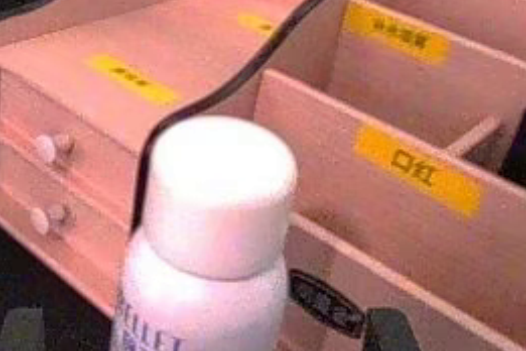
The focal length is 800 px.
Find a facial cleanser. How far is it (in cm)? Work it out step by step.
Position in the image: (198, 307)
Edge pixels: (117, 306), (278, 331)
Apparent span = √((278 − 117)² + (331 − 306)²) = 163 px
True span ≈ 4.0 cm
Depth = focal length × true span / apparent span = 800 × 4.0 / 163 = 19.6 cm
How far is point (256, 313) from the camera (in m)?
0.186
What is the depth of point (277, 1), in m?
0.453
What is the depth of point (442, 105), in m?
0.341
